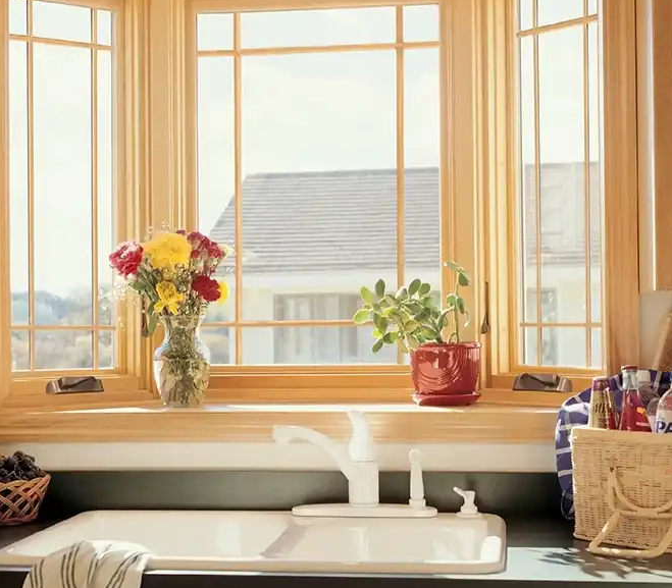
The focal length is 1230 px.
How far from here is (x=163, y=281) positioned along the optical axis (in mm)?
2687

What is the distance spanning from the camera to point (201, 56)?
2.99 meters

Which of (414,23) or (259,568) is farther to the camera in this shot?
(414,23)

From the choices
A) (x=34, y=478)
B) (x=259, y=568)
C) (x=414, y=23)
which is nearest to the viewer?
(x=259, y=568)

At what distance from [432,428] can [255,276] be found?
64 centimetres

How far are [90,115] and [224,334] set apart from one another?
617 mm

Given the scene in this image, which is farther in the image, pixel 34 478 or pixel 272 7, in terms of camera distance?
pixel 272 7

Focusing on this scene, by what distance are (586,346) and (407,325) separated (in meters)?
0.39

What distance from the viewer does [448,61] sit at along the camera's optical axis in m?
2.91

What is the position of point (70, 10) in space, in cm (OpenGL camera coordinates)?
(-63, 68, -289)

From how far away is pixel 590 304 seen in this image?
2.71m

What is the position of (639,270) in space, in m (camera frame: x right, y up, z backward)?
(0.61, 0.05, -2.51)

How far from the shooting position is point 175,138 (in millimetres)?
2957

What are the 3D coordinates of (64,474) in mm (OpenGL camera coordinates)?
(-581, -387, -2617)

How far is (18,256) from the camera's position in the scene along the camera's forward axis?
2.80 metres

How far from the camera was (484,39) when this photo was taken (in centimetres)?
285

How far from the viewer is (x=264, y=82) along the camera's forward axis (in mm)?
2981

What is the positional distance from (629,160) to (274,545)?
41.2 inches

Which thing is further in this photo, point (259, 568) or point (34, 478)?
point (34, 478)

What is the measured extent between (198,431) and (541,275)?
846mm

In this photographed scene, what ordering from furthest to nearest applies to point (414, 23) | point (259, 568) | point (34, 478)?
point (414, 23), point (34, 478), point (259, 568)

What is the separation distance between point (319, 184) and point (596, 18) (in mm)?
745

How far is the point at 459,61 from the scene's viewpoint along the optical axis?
114 inches
